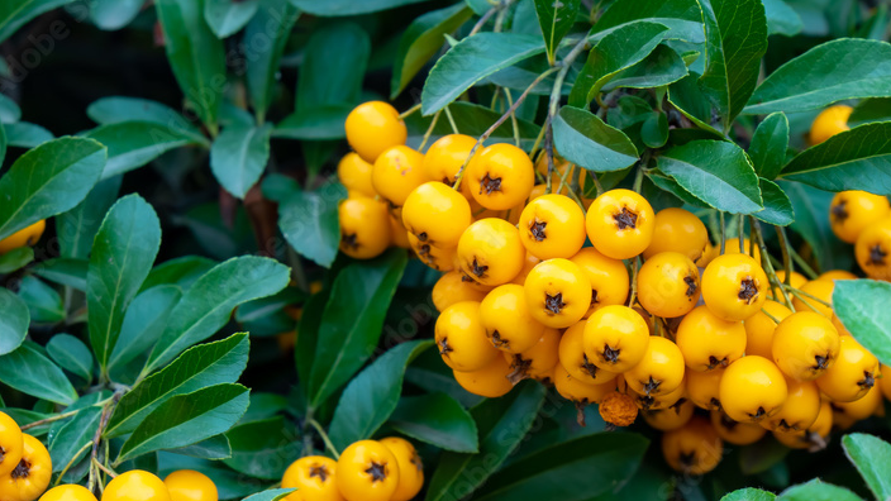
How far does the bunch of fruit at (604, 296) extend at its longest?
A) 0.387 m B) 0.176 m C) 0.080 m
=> C
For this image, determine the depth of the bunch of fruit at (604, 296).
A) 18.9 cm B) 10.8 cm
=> A
